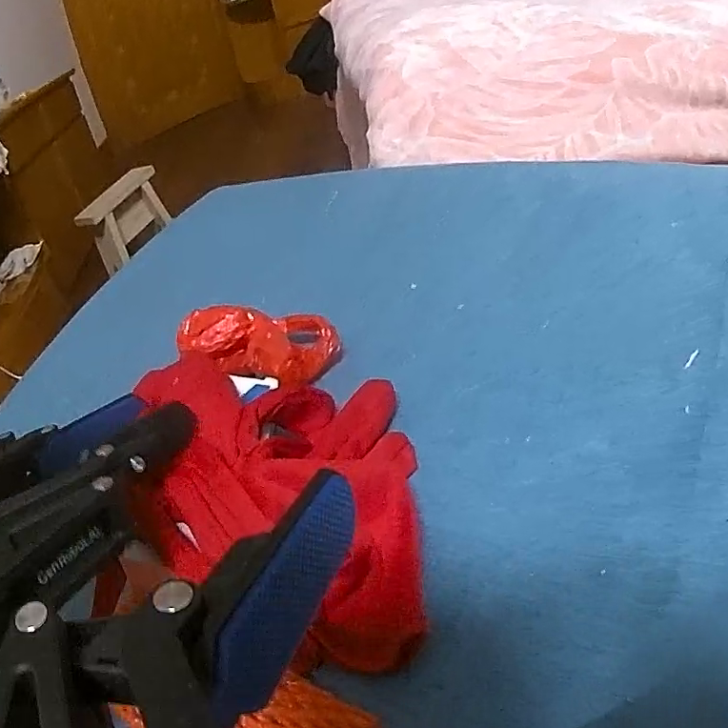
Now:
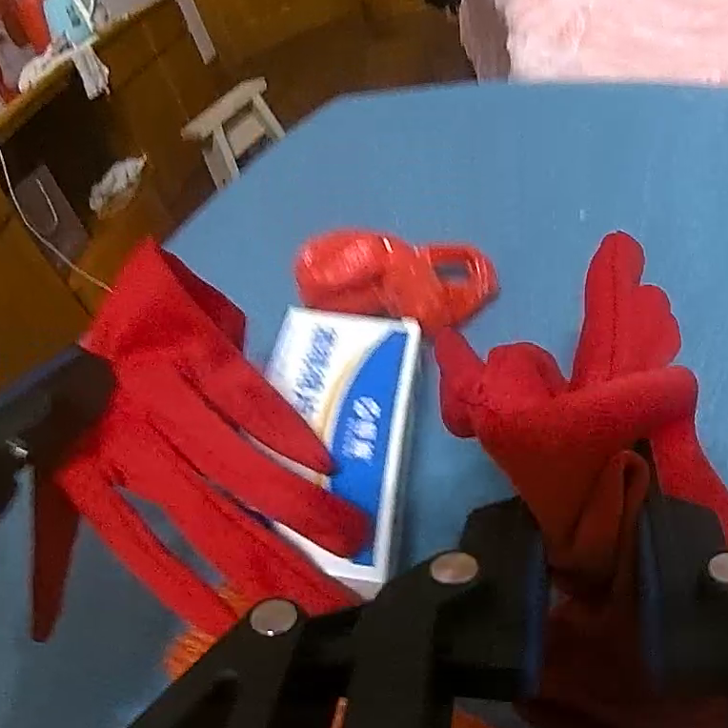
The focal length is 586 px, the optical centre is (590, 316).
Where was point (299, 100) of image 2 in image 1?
[185, 187]
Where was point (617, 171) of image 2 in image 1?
[445, 247]
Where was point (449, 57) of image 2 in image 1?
[325, 142]
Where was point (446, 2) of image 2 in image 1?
[324, 88]
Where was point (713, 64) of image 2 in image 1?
[548, 143]
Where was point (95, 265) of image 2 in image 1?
out of view
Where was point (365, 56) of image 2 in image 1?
[248, 143]
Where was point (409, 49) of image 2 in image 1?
[290, 135]
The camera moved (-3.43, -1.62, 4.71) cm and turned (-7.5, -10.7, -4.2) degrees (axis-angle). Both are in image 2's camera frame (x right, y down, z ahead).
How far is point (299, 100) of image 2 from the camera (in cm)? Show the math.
Match in image 1: (185, 187)
Lens distortion: too large to triangulate
Estimated depth ≈ 207.0 cm
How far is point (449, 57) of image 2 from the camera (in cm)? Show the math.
Match in image 1: (325, 142)
Lens distortion: too large to triangulate
Estimated depth ≈ 202.7 cm
